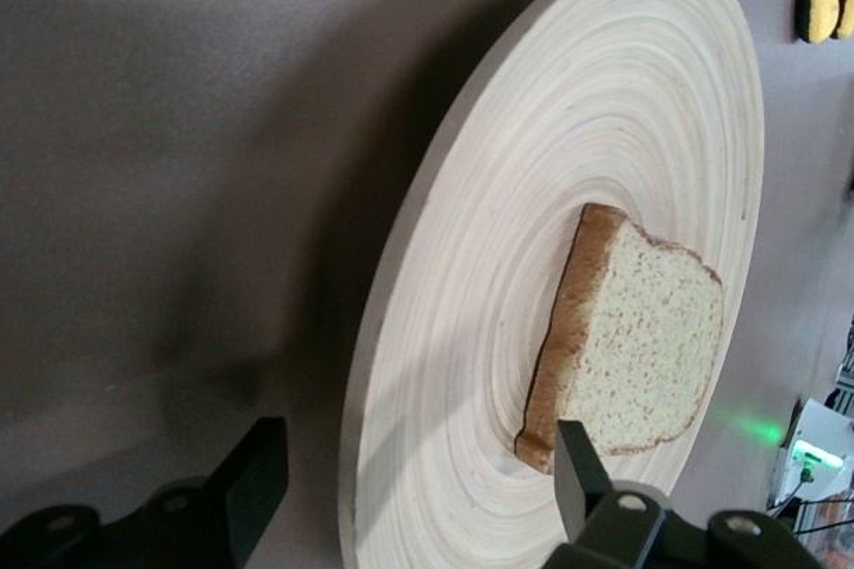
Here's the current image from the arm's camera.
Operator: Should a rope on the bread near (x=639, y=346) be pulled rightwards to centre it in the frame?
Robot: No
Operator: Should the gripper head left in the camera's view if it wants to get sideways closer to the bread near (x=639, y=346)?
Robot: No
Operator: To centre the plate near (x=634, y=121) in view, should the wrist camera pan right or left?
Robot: Right
